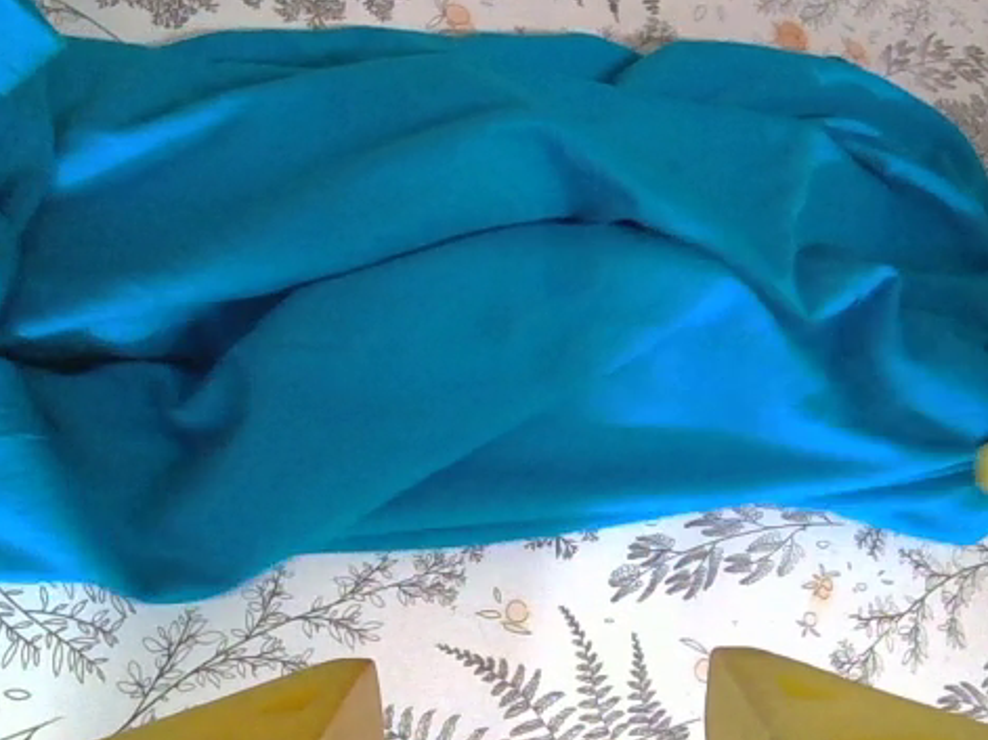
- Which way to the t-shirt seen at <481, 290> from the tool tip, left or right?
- Left
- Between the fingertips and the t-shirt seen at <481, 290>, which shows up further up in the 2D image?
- The t-shirt seen at <481, 290>
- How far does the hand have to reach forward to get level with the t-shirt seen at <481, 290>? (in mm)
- 163 mm
